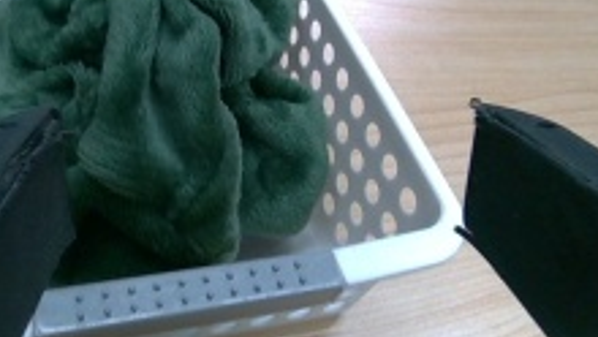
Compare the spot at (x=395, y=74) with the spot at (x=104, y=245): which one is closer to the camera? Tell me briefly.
The spot at (x=104, y=245), it seems.
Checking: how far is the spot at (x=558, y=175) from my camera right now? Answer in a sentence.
It's roughly 8.6 centimeters from the lens.
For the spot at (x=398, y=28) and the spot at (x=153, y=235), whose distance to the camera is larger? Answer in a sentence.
My answer is the spot at (x=398, y=28).
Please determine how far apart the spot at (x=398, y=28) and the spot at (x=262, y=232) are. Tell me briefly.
Best guess: 19.6 centimeters.
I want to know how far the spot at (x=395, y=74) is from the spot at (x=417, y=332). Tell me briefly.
Looks like 14.8 centimeters.
